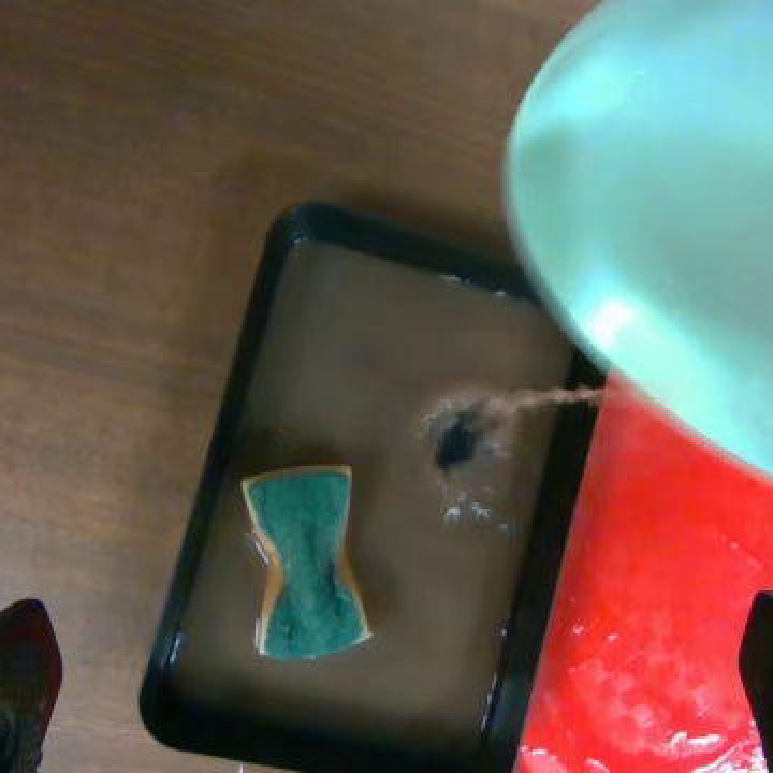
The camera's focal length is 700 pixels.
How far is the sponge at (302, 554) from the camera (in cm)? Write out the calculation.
Real size ≈ 9.4 cm
Opposite edges: (291, 468), (315, 655)
Size in the image = √((315 − 291)² + (655 − 468)²) = 189 px
Depth = focal length × real size ÷ size in the image = 700 × 9.4 ÷ 189 = 34.8 cm
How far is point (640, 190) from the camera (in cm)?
19.1
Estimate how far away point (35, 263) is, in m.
0.36
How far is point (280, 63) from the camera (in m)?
0.39
